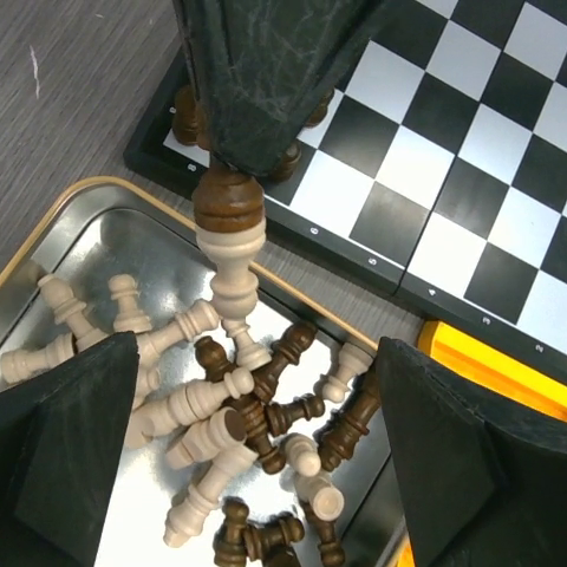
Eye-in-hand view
**Question:** When the dark brown chessman located at (280, 532) is moved to the board located at (495, 191), does it go right or left in the photo?
Options: right | left
**Answer:** right

**Question:** Left or right: which way does the dark brown pawn located at (304, 408) travel to reach the board located at (495, 191) in this shot?
Options: right | left
**Answer:** right

**Question:** From the dark brown chessman located at (280, 532), which vertical direction in the image leads to the board located at (495, 191)? Say up or down.
Options: down | up
**Answer:** up

**Question:** Down or up in the picture: which way must the board located at (495, 191) go to end up at the dark brown pawn located at (304, 408)?
Options: up | down
**Answer:** down

